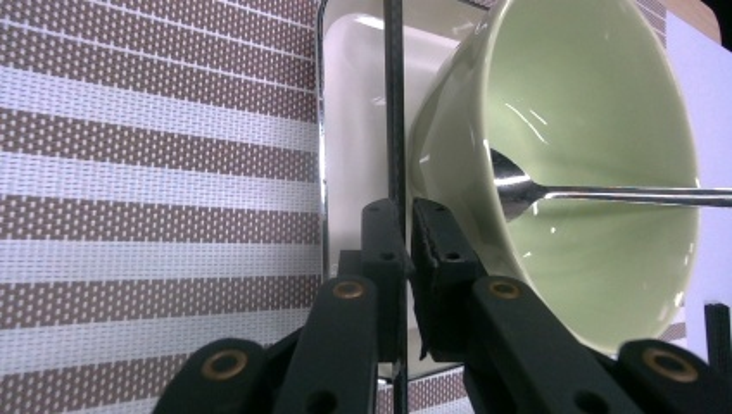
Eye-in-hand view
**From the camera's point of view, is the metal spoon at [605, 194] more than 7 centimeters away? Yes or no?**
yes

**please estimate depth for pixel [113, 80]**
11.0 centimeters

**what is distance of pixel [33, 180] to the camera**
9.9 centimeters

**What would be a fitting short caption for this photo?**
Gripper beside a tilted bowl

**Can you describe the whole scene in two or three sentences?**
A black robotic gripper reaches in from the bottom of the view, with a thin dark rod running up between its fingers. To the right is a glossy pale green bowl with a metal utensil in it, beside a pale tray with a shiny rim. The surface on the left is covered with a woven material in brown and white stripes.

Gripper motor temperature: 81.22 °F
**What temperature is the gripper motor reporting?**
81.22 °F

